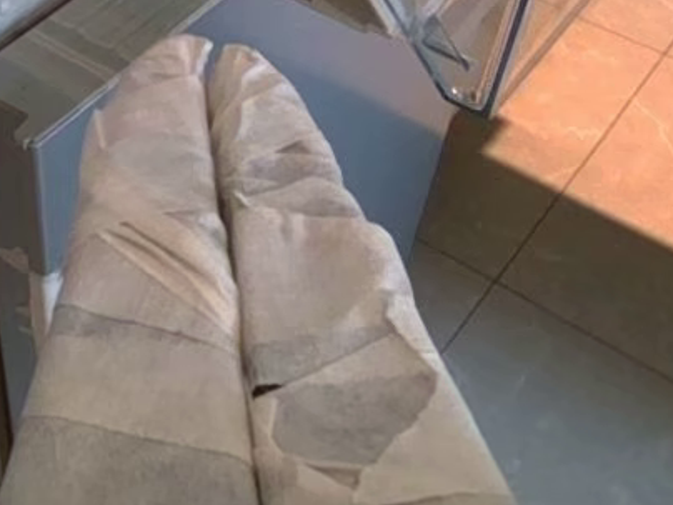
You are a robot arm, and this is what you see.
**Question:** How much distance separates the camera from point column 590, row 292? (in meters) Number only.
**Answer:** 1.53

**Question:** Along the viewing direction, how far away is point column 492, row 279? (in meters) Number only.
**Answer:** 1.52

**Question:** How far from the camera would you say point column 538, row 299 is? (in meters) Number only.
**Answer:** 1.51

